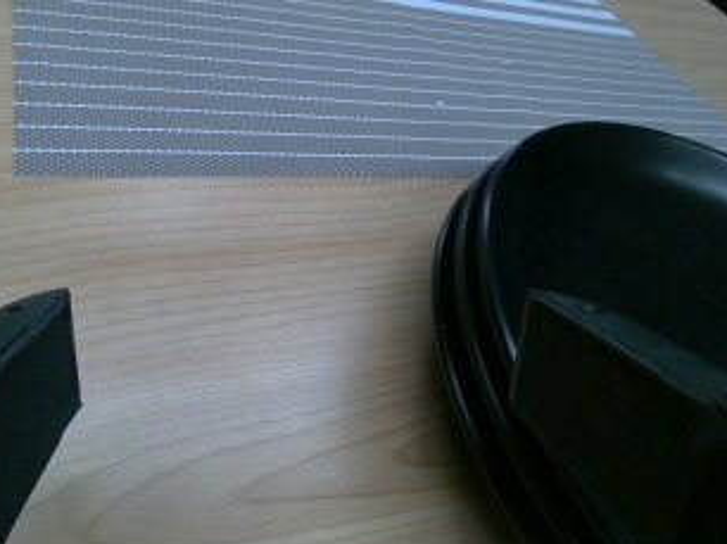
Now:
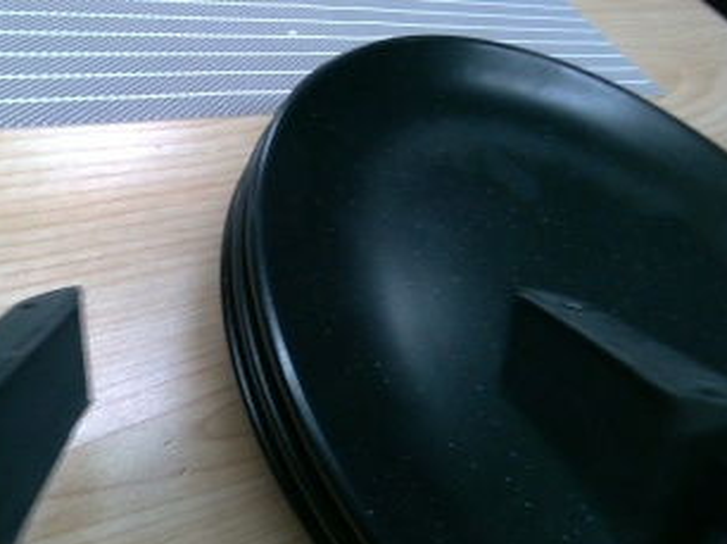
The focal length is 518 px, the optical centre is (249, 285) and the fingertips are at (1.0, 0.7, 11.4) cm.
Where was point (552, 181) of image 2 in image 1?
[708, 261]
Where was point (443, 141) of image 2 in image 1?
[607, 218]
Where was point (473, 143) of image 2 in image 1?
[634, 222]
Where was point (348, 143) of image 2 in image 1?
[534, 214]
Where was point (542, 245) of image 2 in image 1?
[705, 319]
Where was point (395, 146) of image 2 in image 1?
[569, 219]
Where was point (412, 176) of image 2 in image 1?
[582, 248]
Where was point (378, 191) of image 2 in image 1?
[558, 259]
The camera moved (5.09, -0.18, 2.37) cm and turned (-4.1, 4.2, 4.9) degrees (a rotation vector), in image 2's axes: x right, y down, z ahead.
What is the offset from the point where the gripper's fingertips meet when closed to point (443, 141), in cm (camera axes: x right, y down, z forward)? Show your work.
In image 1: (607, 218)
Lens distortion: small
With the camera's turn undone = (607, 218) rotated by (4.1, -4.2, -4.9) degrees = (550, 156)
Disparity in x = 550 − 443 = 107 px
Pixels from centre = 550 − 249 = 301 px
Depth = (focal length × move right − pixels from centre × move ahead) ÷ disparity = (518 × 5.09 − 301 × 2.37) ÷ 107 = (2636.62 − 713.37) ÷ 107 = 1923.25 ÷ 107 = 18.0 cm
Right of the camera = (x − centre x) × depth ÷ focal length = (443 − 249) × 18.0 ÷ 518 = 6.7 cm
Down from the camera = (y − centre y) × depth ÷ focal length = (141 − 285) × 18.0 ÷ 518 = -5.0 cm
Offset = (right, down, depth) − fingertips = (6.7, -5.0, 18.0) − (1.0, 0.7, 11.4) = (5.7, -5.7, 6.6) cm
Would closing now pinch that exact spot? no
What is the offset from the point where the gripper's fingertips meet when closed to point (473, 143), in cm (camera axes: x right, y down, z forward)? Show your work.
In image 1: (634, 222)
Lens distortion: small
With the camera's turn undone = (634, 222) rotated by (4.1, -4.2, -4.9) degrees = (575, 158)
Disparity in x = 575 − 473 = 102 px
Pixels from centre = 575 − 249 = 326 px
Depth = (focal length × move right − pixels from centre × move ahead) ÷ disparity = (518 × 5.09 − 326 × 2.37) ÷ 102 = (2636.62 − 772.62) ÷ 102 = 1864 ÷ 102 = 18.3 cm
Right of the camera = (x − centre x) × depth ÷ focal length = (473 − 249) × 18.3 ÷ 518 = 7.9 cm
Down from the camera = (y − centre y) × depth ÷ focal length = (143 − 285) × 18.3 ÷ 518 = -5.0 cm
Offset = (right, down, depth) − fingertips = (7.9, -5.0, 18.3) − (1.0, 0.7, 11.4) = (6.9, -5.7, 6.9) cm
Would closing now pinch that exact spot? no
